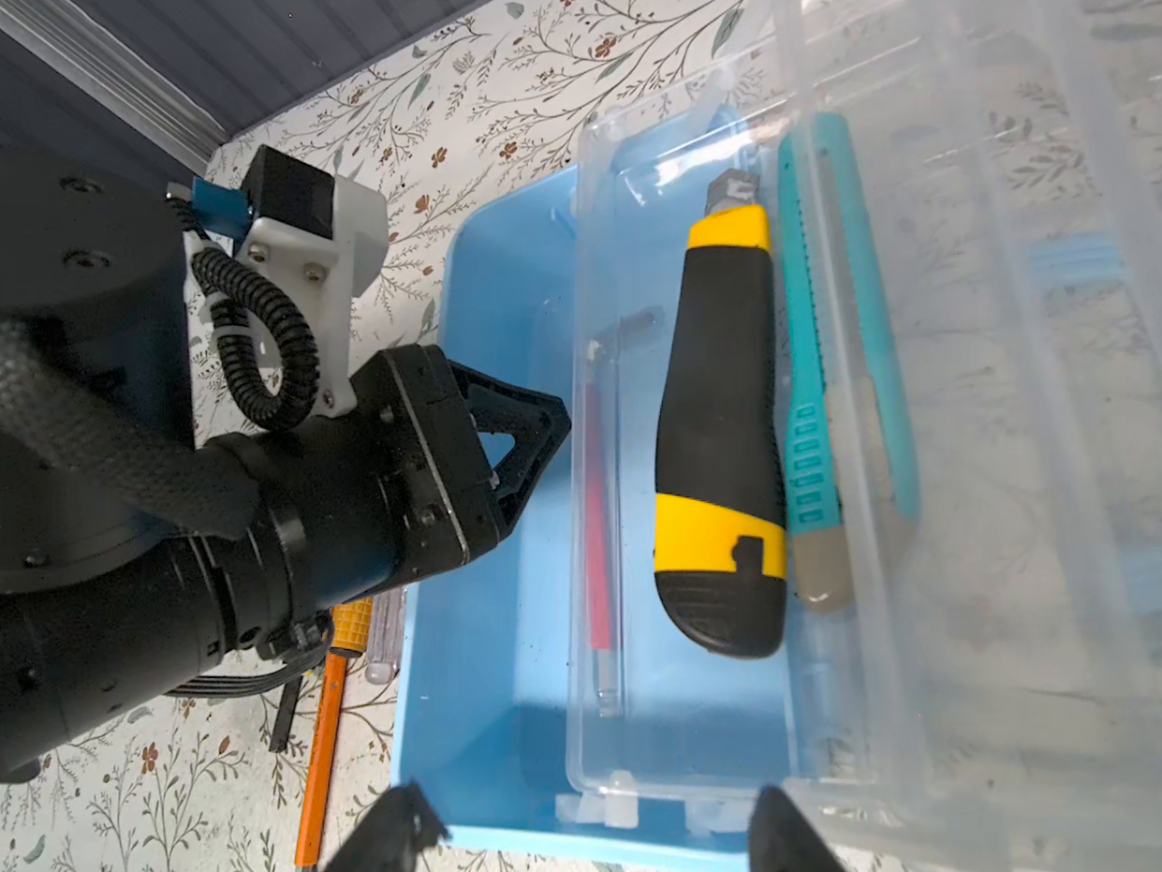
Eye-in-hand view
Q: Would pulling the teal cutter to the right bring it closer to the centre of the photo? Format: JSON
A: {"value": "no"}
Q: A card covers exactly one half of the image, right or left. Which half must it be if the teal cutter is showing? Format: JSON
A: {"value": "left"}
